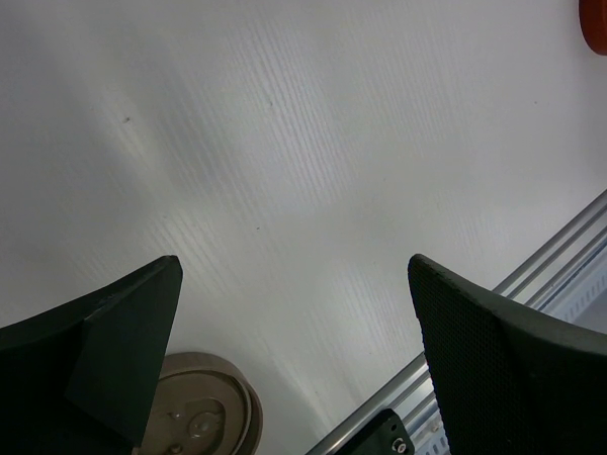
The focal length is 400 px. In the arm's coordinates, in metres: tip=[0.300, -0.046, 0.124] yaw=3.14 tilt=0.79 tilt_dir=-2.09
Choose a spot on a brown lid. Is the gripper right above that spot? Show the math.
Brown lid: at (205, 412)
Spot straight below the gripper: (214, 213)
Gap right in the picture ≈ -0.014 m
Gap up in the picture ≈ -0.140 m
Picture right, in the arm's axes = (cos(yaw), sin(yaw)) = (cos(3.14), sin(3.14)) = (-1.000, 0.002)
Picture up, in the arm's axes = (-sin(yaw), cos(yaw)) = (-0.002, -1.000)
Move = gap right × picture right + gap up × picture up = -0.014 × (-1.000, 0.002) + (-0.140) × (-0.002, -1.000) = (0.014, 0.140) m
Goal = tip + move = (0.300, -0.046) + (0.014, 0.140) = (0.314, 0.094) m
Length of the move = √(0.014² + 0.140²) = 0.141 m
Lined up (within 0.02 m)? 0.141 ≥ 0.02, so no
